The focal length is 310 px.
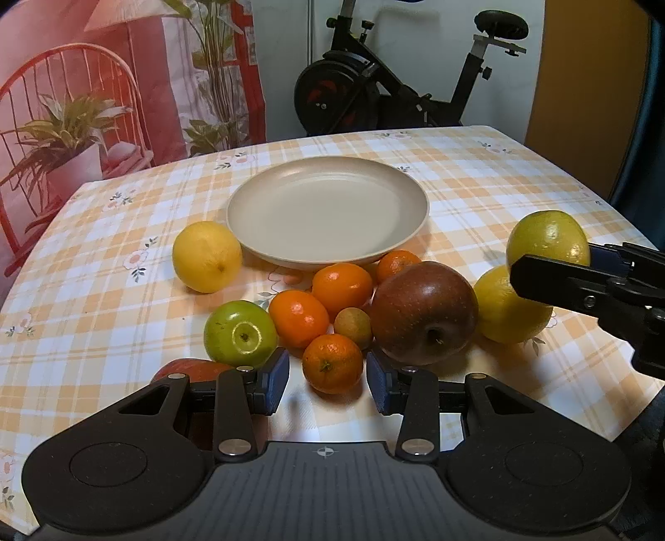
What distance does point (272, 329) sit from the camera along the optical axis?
0.181 meters

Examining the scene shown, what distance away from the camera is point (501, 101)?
1.061 metres

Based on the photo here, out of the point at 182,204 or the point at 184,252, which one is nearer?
the point at 184,252

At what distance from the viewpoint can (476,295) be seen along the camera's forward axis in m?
0.187

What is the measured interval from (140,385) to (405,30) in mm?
1633

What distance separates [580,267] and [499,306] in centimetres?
8.4

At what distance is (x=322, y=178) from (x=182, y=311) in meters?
0.222

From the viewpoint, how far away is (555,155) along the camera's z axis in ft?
2.115

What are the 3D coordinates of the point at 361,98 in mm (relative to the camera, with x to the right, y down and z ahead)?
(157, -804, 1187)

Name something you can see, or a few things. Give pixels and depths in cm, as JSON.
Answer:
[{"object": "printed backdrop", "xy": [104, 83], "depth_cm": 43.4}, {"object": "checked cloth", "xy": [499, 175], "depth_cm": 38.1}, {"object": "dark red apple", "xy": [424, 312], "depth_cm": 16.1}, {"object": "small brownish fruit", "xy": [353, 327], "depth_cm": 18.9}, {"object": "exercise bike", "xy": [374, 92], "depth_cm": 115.4}, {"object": "small orange", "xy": [333, 363], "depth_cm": 16.7}]

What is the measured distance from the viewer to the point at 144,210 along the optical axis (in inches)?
13.90

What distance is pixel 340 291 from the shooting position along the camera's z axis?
207 millimetres

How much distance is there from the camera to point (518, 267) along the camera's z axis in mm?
114

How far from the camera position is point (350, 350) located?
17.3 cm

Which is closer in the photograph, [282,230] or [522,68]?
[282,230]

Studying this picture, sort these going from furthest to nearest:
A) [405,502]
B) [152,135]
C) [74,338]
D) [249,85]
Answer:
[249,85], [152,135], [74,338], [405,502]

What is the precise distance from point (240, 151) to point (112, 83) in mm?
394

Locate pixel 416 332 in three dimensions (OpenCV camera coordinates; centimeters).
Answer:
(5.0, 2.8, 16.4)
